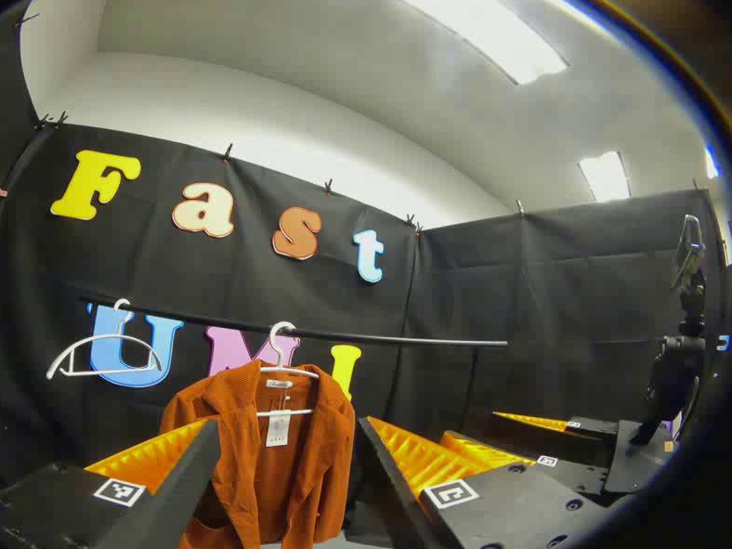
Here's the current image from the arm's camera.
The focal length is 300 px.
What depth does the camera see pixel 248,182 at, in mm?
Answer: ~1092 mm.
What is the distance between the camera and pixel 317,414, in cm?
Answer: ~48.7 cm.
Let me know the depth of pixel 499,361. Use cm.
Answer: ~95.6 cm.
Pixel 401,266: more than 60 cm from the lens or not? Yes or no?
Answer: Yes.
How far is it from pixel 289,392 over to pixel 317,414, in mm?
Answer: ~72 mm.
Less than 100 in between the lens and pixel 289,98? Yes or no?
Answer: Yes.
